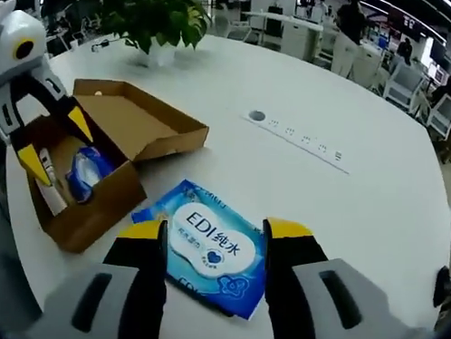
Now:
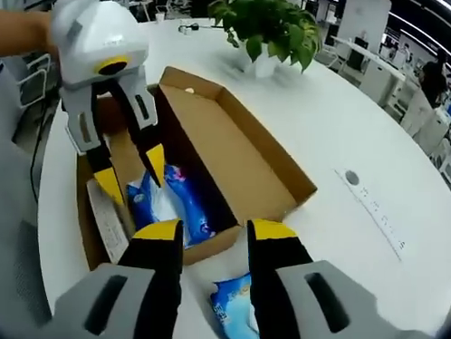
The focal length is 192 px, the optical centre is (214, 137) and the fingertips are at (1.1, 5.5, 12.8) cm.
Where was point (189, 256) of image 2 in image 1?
[104, 196]
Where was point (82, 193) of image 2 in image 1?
[34, 189]
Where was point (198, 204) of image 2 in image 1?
[109, 164]
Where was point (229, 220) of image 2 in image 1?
[124, 161]
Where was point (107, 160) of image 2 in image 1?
[28, 140]
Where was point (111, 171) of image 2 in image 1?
[31, 148]
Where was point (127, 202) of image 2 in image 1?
[67, 186]
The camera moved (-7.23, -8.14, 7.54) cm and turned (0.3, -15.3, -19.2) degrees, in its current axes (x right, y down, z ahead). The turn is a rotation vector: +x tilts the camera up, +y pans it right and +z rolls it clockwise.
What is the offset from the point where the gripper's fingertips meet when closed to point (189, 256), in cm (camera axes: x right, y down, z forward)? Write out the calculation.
Match in image 1: (104, 196)
Lens distortion: too large to triangulate
Estimated depth ≈ 16.6 cm
Right of the camera ≈ -2.5 cm
Down from the camera ≈ 12.1 cm
Offset = (right, down, depth) − fingertips = (-2.5, 12.1, 16.6) − (1.1, 5.5, 12.8) = (-3.6, 6.6, 3.8) cm
Between the fingers? no
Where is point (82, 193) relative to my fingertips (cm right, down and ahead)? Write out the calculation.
Match in image 1: (34, 189)
Lens distortion: too large to triangulate
Estimated depth ≈ 18.1 cm
Right of the camera ≈ -15.6 cm
Down from the camera ≈ 6.6 cm
Offset = (right, down, depth) − fingertips = (-15.6, 6.6, 18.1) − (1.1, 5.5, 12.8) = (-16.7, 1.1, 5.3) cm
Between the fingers? no
